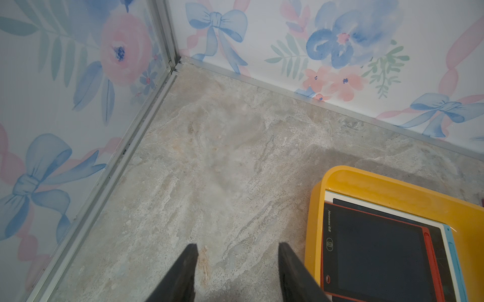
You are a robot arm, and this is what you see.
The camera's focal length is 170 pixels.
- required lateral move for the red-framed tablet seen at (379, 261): right
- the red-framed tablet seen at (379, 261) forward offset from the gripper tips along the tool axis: 13.4 centimeters
